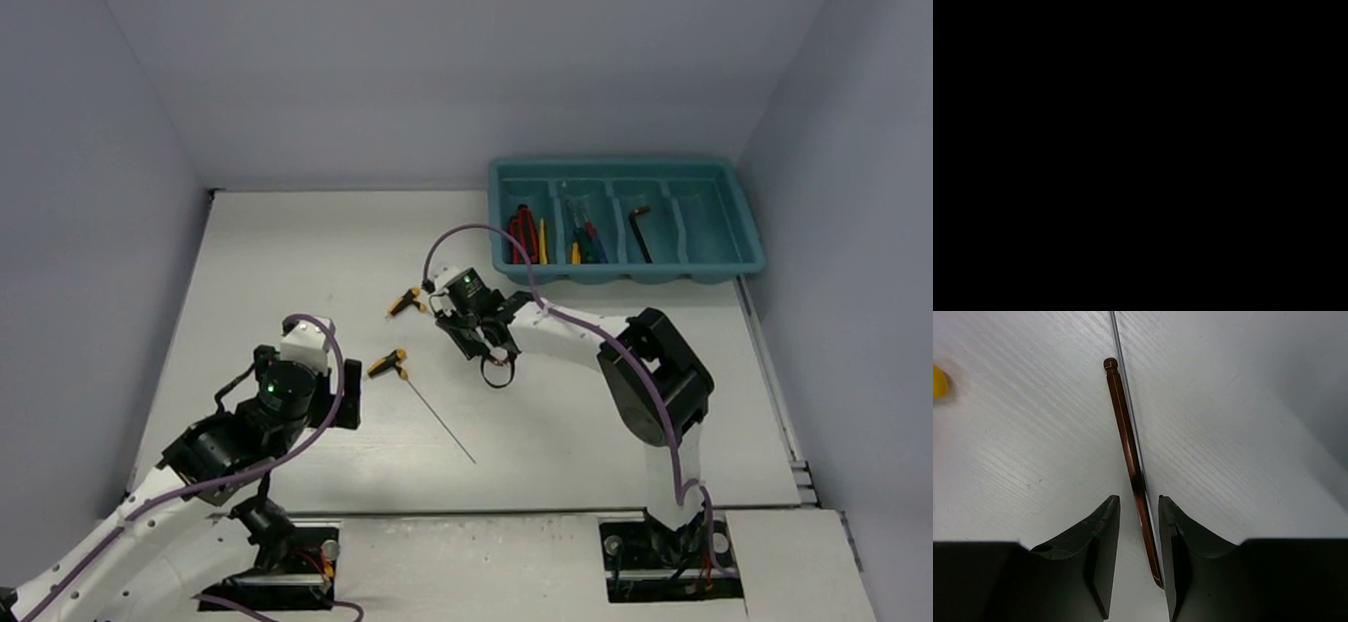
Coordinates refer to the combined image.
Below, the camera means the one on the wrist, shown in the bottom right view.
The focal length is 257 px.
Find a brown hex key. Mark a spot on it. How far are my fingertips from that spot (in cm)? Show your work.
Where the fingertips would meet: pixel (1138, 501), depth ≈ 14.9 cm
Brown hex key: pixel (1124, 421), depth ≈ 15.2 cm
Ahead = object depth - fingertip depth = 15.2 - 14.9 = 0.3 cm
Right of the fingertips ≈ -0.8 cm
Down from the fingertips ≈ -4.7 cm
Straight-line distance = sqrt(ahead^2 + right^2 + down^2) = sqrt(0.3^2 + (-0.8)^2 + (-4.7)^2) = 4.8 cm
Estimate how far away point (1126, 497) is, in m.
0.17
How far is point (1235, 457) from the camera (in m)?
0.17
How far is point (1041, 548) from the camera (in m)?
0.07
